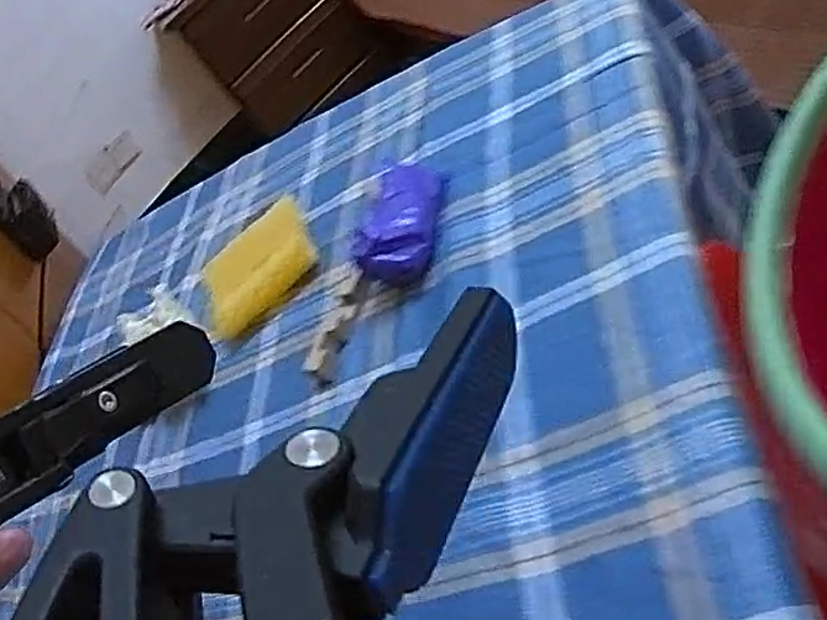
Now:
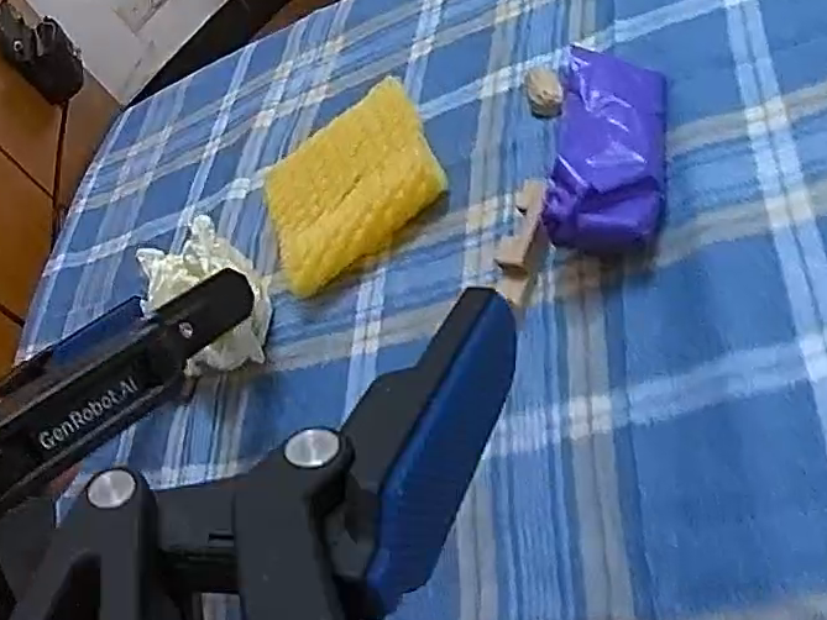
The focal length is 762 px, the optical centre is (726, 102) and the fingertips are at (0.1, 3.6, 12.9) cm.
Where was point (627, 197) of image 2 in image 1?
[402, 245]
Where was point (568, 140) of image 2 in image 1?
[372, 214]
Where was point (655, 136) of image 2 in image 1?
[431, 210]
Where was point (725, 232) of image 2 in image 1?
[463, 263]
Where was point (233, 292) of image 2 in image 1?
[187, 336]
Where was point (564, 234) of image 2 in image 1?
[371, 272]
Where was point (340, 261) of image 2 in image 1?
[252, 312]
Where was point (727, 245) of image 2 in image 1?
[463, 270]
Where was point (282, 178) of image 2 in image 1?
[217, 267]
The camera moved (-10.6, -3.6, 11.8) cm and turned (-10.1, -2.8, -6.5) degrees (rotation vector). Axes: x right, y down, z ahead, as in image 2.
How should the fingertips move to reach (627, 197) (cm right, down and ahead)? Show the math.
Match in image 1: (402, 245)
Lens distortion: too large to triangulate
Depth ≈ 21.7 cm
Right of the camera = (x - centre x) · depth / focal length = (627 - 726) · 21.7 / 762 = -2.8 cm
Down from the camera = (y - centre y) · depth / focal length = (197 - 102) · 21.7 / 762 = 2.7 cm
Offset = (right, down, depth) - fingertips = (-2.8, 2.7, 21.7) - (0.1, 3.6, 12.9) = (-2.9, -0.9, 8.8) cm
Between the fingers? no
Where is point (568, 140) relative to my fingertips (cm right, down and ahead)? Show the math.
Match in image 1: (372, 214)
Lens distortion: too large to triangulate
Depth ≈ 22.5 cm
Right of the camera = (x - centre x) · depth / focal length = (568 - 726) · 22.5 / 762 = -4.7 cm
Down from the camera = (y - centre y) · depth / focal length = (140 - 102) · 22.5 / 762 = 1.1 cm
Offset = (right, down, depth) - fingertips = (-4.7, 1.1, 22.5) - (0.1, 3.6, 12.9) = (-4.8, -2.5, 9.6) cm
Between the fingers? no
